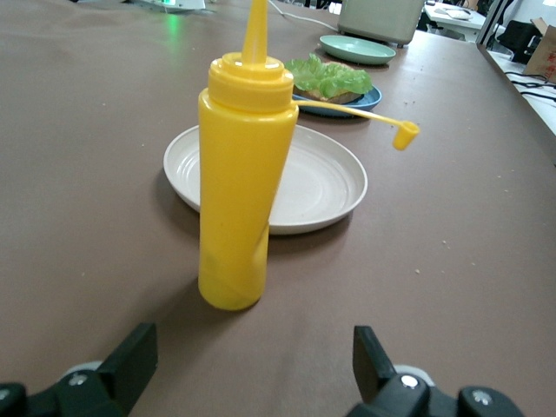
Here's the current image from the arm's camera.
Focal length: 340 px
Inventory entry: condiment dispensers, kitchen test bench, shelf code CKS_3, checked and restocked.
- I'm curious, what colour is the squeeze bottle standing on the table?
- The squeeze bottle is bright yellow.
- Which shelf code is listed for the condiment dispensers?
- CKS_3
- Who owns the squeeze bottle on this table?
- Can't tell from the photo.
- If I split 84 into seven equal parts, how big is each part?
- 12
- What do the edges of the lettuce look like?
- The lettuce has frilly, ruffled edges.
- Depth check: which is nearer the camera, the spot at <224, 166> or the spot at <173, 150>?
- The spot at <224, 166>.
